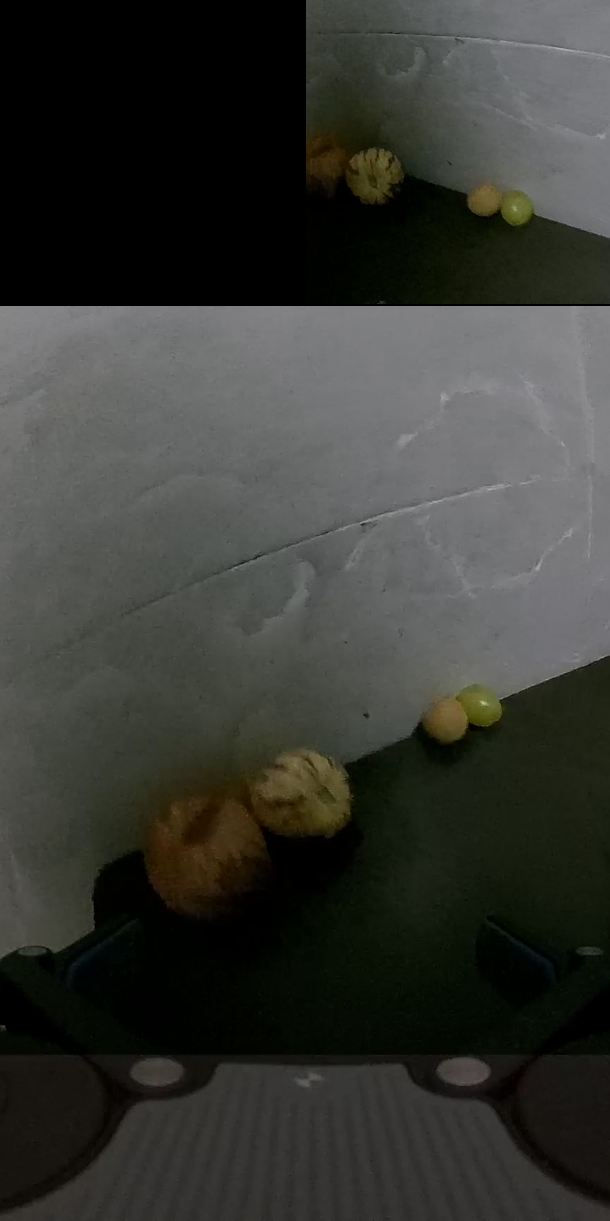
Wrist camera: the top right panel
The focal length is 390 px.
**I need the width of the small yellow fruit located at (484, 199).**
The small yellow fruit located at (484, 199) measures 28 mm across.

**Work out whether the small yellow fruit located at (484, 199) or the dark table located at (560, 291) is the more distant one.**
In terms of distance to the camera, between the small yellow fruit located at (484, 199) and the dark table located at (560, 291) the larger belongs to the small yellow fruit.

